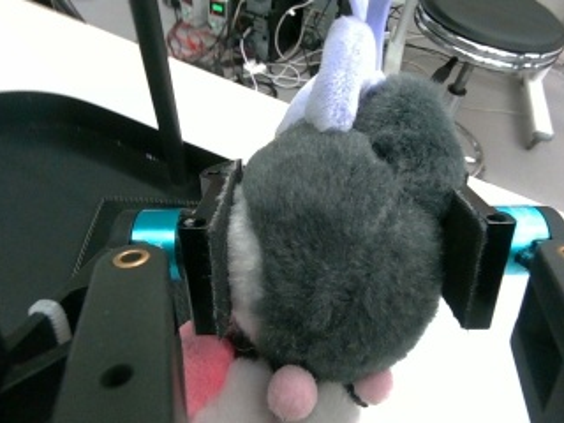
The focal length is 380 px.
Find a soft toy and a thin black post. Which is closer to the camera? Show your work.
Soft toy: pixel (344, 189), depth ≈ 8.8 cm
Thin black post: pixel (168, 129), depth ≈ 21.1 cm
Comparison: 8.8 < 21.1
Closer to the camera: soft toy
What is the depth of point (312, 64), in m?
1.456
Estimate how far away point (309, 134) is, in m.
0.095
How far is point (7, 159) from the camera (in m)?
0.247
